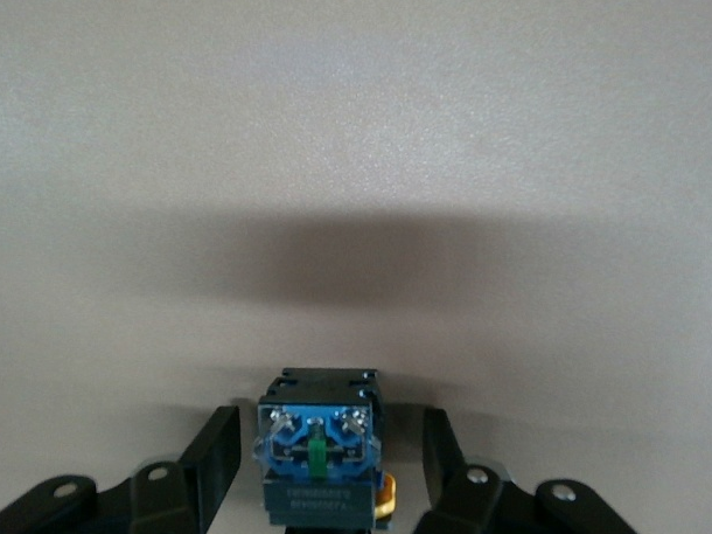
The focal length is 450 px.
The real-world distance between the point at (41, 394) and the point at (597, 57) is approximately 9 inches.
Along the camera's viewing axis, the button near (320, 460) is 5 inches out.
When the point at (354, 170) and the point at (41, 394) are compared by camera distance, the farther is the point at (41, 394).
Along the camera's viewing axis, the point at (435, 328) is 6 inches out.
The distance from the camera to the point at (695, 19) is 5 inches.
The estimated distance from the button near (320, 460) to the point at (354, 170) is 3 inches.
